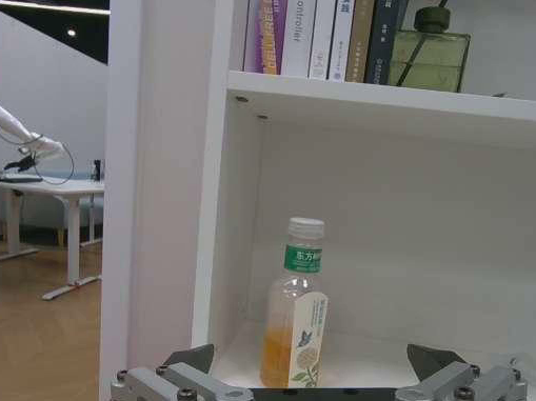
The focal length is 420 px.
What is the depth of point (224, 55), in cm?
40.7
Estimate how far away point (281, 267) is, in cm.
68.6
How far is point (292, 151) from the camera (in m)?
0.648
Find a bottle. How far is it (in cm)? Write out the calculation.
Position in the image: (296, 299)
Edges: (269, 300), (326, 307)
Apparent size = √((326 − 269)² + (307 − 300)²) = 57 px
True size ≈ 6.5 cm
Depth = focal length × true size ÷ apparent size = 420 × 6.5 ÷ 57 = 47.9 cm
